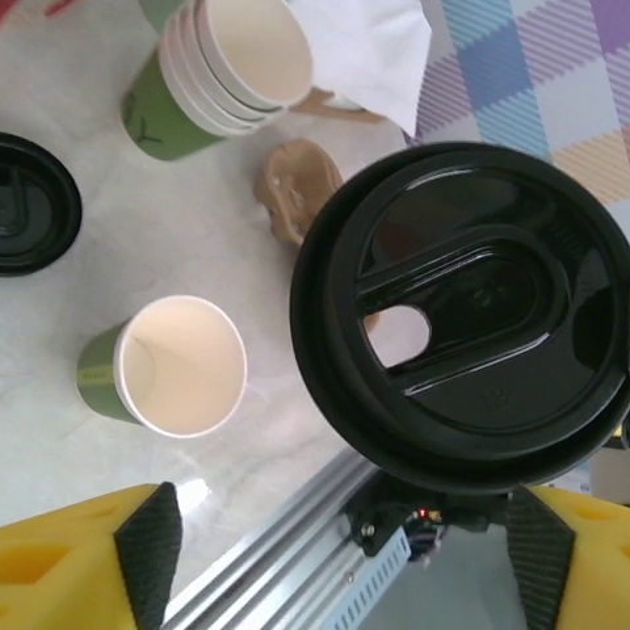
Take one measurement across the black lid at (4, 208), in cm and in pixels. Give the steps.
Physical span ≈ 8.9 cm
Endpoints: (4, 134), (4, 274)
Span in pixels = 274 - 134 = 140 px
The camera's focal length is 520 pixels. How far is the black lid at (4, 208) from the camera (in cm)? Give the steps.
Depth = focal length * physical span / span in pixels = 520 * 8.9 / 140 = 33.1 cm
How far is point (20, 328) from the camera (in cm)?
34.9
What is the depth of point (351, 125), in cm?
64.4
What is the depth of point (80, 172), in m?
0.393
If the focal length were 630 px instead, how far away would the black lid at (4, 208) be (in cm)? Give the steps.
Depth = focal length * physical span / span in pixels = 630 * 8.9 / 140 = 40.0 cm
